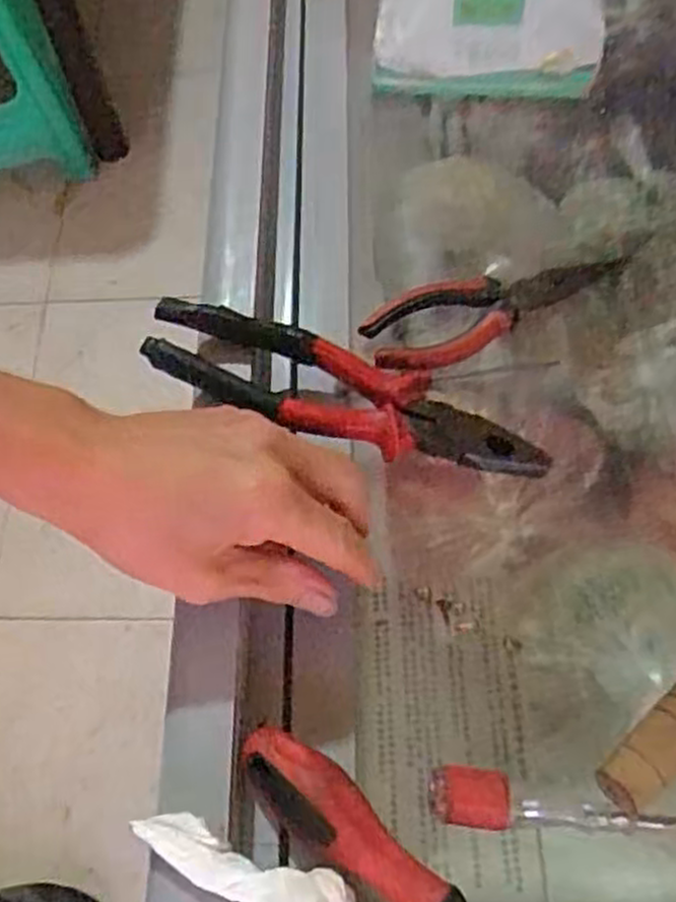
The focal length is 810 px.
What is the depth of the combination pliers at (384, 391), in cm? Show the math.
Opposite edges: (155, 318), (552, 461)
Physical span parallel to the image plane ≈ 22.1 cm
Span in pixels = sqrt((552 - 155)^2 + (461 - 318)^2) = 422 px
Depth = focal length * physical span / span in pixels = 810 * 22.1 / 422 = 42.4 cm
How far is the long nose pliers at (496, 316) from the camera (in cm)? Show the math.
Opposite edges: (376, 351), (622, 268)
Physical span parallel to the image plane ≈ 14.7 cm
Span in pixels = sqrt((622 - 376)^2 + (351 - 268)^2) = 260 px
Depth = focal length * physical span / span in pixels = 810 * 14.7 / 260 = 45.8 cm
